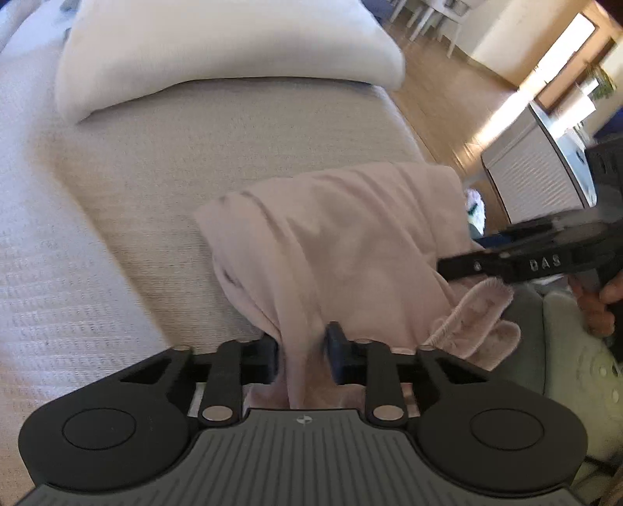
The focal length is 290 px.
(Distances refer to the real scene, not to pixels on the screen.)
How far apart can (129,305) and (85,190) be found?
9.1 centimetres

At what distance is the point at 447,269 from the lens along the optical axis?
179mm

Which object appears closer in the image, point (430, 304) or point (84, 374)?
point (84, 374)

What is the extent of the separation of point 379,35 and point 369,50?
4.1 cm

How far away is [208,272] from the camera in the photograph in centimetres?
15.3

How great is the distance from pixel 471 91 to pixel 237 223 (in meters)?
2.315

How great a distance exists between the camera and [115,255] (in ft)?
0.457

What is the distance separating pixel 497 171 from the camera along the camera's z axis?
67.1 centimetres

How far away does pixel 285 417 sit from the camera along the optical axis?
2.38 inches

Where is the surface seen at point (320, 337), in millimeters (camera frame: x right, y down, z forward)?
(8, 33, 131)

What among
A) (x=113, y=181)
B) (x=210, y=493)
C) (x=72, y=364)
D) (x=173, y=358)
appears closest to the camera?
(x=210, y=493)

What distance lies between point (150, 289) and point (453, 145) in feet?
4.358

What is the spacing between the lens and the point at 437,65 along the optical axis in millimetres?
1613

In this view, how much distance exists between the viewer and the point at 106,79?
5.74 inches

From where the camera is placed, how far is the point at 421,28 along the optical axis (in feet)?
5.769

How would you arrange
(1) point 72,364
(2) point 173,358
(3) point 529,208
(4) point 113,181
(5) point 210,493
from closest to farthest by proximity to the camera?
(5) point 210,493 → (2) point 173,358 → (1) point 72,364 → (4) point 113,181 → (3) point 529,208

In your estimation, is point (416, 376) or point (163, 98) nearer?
point (416, 376)

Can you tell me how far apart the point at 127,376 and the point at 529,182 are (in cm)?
85.8

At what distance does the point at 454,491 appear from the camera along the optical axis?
3.6 cm

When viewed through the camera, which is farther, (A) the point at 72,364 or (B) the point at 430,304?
(B) the point at 430,304

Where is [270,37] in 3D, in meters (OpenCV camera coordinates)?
(-0.025, -0.174, 0.173)

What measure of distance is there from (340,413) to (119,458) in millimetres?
51

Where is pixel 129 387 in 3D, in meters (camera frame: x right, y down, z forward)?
(-0.046, 0.033, 0.064)
